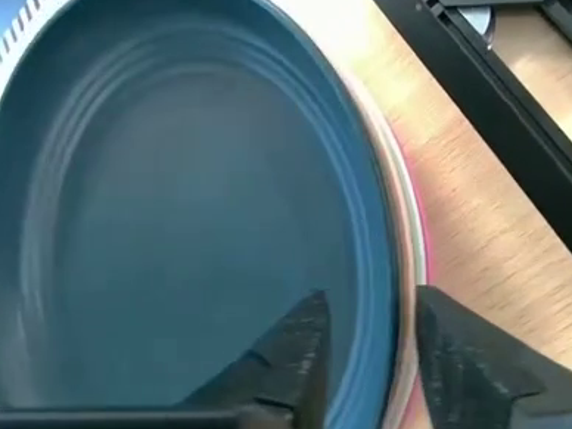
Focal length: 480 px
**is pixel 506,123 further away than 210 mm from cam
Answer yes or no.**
no

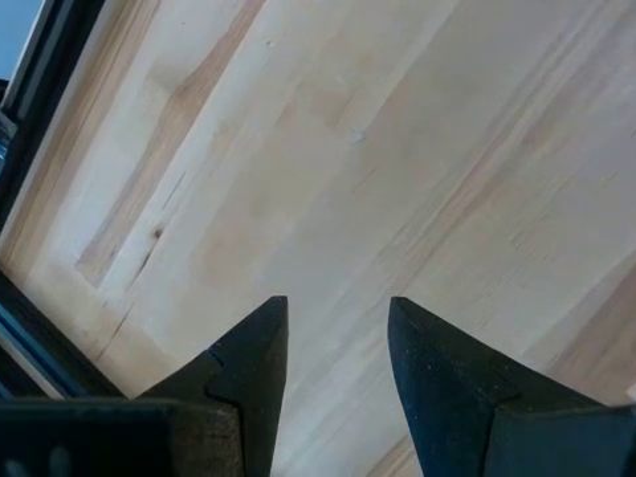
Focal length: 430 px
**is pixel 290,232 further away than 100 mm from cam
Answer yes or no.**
yes

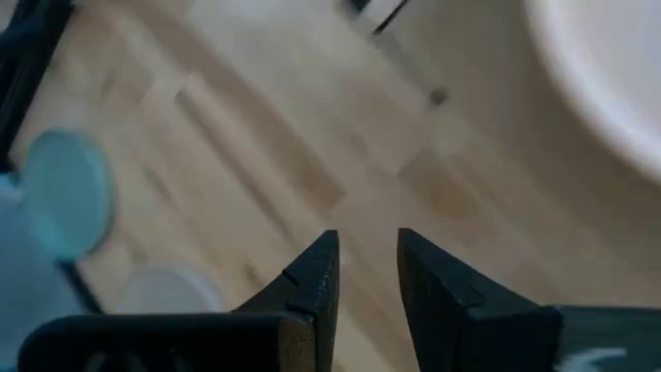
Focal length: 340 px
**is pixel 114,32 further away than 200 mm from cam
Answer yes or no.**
yes

